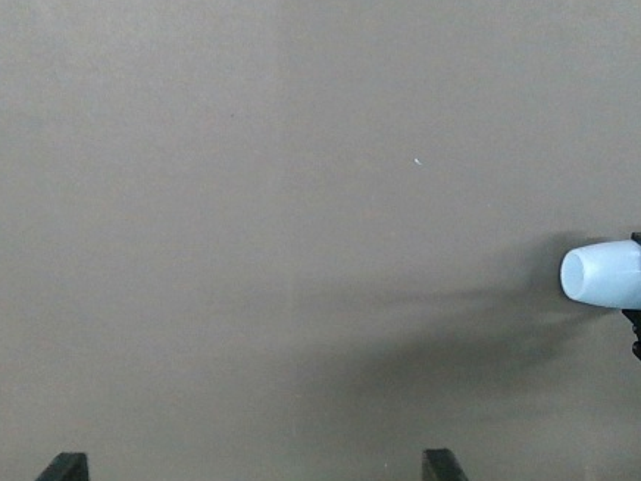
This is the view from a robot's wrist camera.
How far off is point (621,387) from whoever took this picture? It's about 67.8 cm away.
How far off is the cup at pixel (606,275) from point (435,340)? Close to 18.3 cm.
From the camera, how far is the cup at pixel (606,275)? It's about 56.6 cm away.
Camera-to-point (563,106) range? Around 60.0 cm.
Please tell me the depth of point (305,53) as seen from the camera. I'd say 55.5 cm.
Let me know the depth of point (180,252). Its depth is about 57.7 cm.
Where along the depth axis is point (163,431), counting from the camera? 61.4 cm.
